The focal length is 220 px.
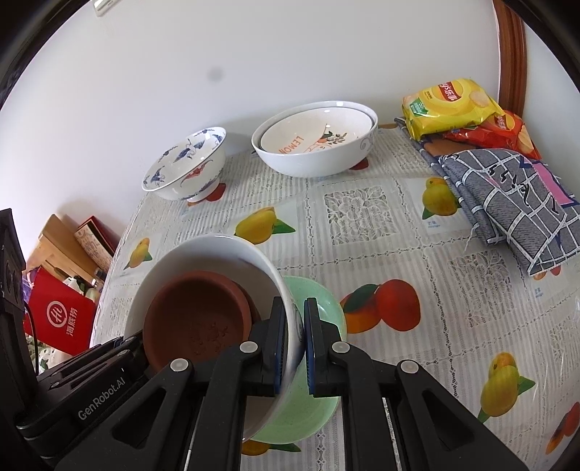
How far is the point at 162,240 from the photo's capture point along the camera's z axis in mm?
336

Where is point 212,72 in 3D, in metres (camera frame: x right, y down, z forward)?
(-0.154, -0.330, 0.304)

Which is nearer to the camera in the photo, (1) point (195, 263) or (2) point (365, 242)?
(1) point (195, 263)

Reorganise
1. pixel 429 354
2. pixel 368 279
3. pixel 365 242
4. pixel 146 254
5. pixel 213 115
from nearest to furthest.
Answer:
pixel 429 354, pixel 368 279, pixel 365 242, pixel 146 254, pixel 213 115

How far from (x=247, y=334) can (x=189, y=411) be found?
2.09 inches

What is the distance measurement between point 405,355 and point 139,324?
0.696ft

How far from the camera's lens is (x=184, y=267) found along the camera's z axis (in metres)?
0.139

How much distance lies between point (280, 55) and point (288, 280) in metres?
0.387

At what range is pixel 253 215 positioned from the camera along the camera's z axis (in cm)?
29.9

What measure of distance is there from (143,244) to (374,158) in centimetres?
43.3

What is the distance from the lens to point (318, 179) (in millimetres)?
320

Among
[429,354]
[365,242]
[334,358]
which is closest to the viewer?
[334,358]

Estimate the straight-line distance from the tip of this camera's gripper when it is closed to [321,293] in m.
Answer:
0.055

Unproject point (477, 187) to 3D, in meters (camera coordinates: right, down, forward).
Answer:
(0.207, -0.067, 0.182)

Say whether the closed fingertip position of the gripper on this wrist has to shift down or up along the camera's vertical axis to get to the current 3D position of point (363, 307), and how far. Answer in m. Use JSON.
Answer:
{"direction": "down", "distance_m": 0.020}

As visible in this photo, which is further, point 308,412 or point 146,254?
point 146,254

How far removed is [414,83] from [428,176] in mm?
246

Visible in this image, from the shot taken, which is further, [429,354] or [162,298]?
[429,354]

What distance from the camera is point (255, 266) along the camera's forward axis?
0.123 metres

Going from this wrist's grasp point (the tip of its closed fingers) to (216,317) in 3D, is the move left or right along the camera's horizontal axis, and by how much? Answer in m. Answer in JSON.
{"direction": "left", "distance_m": 0.049}

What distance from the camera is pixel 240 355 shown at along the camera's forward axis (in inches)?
2.86

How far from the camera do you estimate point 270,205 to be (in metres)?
0.308

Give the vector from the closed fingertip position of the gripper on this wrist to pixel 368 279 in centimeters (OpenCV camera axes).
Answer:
(7.3, -0.5, 8.4)

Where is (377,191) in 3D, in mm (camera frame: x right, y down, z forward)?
(107, -72, 269)

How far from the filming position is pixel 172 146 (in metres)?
0.415

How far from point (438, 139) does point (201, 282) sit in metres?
0.412

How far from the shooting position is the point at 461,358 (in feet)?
0.463
